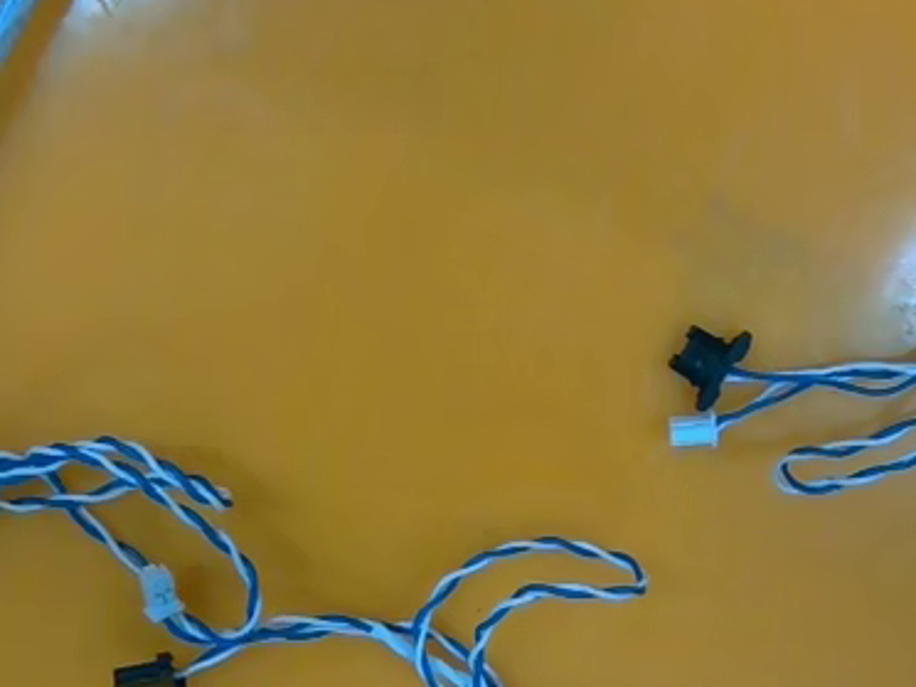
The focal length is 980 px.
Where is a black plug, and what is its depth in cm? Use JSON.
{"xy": [144, 673], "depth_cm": 16.9}
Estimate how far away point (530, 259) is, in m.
0.164
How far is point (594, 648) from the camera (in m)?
0.184
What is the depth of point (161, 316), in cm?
16.1
